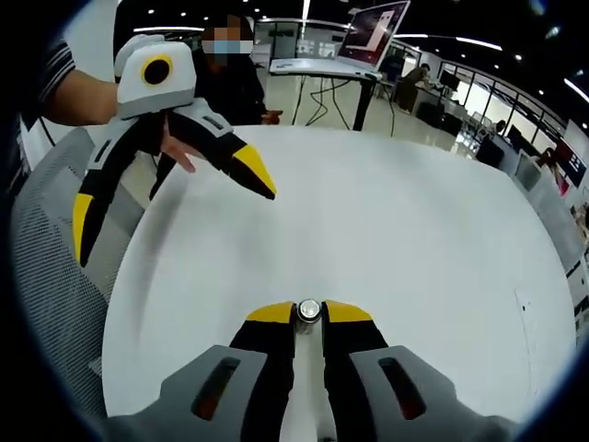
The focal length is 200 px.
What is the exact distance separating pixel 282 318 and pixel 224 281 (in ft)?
0.336

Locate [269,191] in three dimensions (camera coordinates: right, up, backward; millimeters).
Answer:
(-26, 20, -150)

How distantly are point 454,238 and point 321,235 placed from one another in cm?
20.6

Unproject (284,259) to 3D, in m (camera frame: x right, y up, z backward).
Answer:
(-0.017, -0.041, -0.190)

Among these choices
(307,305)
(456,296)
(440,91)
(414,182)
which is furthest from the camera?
(440,91)

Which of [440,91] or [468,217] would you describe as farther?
[440,91]

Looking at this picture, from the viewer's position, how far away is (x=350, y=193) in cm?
26.8

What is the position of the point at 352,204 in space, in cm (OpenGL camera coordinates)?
(6.7, 1.7, -25.3)

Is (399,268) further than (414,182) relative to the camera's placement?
No

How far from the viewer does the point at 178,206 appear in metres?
0.226

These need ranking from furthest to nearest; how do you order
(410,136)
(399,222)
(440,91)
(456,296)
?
(440,91)
(410,136)
(399,222)
(456,296)

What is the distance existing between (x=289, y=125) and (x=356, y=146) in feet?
0.546

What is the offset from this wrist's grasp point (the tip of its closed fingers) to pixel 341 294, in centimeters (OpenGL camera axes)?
(3.3, -0.9, -4.2)

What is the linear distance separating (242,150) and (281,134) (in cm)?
26.9

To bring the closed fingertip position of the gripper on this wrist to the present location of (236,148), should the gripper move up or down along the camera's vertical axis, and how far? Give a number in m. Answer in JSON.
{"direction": "up", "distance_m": 0.117}

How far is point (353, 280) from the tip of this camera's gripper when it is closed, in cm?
7.1

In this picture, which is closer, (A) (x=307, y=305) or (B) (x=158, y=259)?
(A) (x=307, y=305)

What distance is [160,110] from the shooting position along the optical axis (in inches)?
4.67

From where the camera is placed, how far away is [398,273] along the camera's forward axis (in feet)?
0.609

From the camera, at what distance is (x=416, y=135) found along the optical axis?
2793mm

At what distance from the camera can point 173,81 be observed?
106mm

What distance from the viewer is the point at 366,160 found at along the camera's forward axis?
1.119 ft

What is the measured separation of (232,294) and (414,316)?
17.7cm

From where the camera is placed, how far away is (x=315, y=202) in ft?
0.820

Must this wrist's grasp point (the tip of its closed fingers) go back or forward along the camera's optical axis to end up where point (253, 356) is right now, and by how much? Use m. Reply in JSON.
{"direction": "back", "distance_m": 0.073}

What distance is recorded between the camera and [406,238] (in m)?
0.220

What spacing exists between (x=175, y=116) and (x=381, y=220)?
259 mm
